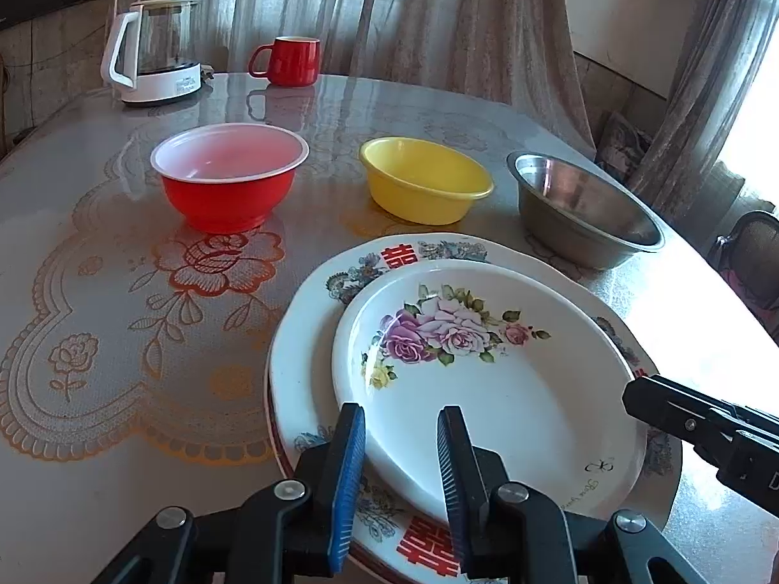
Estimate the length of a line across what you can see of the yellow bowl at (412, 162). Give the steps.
True size ≈ 9.3 cm
Edges: (366, 167), (484, 197)
Apparent size = sqrt((484 - 366)^2 + (197 - 167)^2) = 122 px
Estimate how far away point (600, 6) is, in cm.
162.4
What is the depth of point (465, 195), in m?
0.280
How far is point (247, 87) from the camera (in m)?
0.538
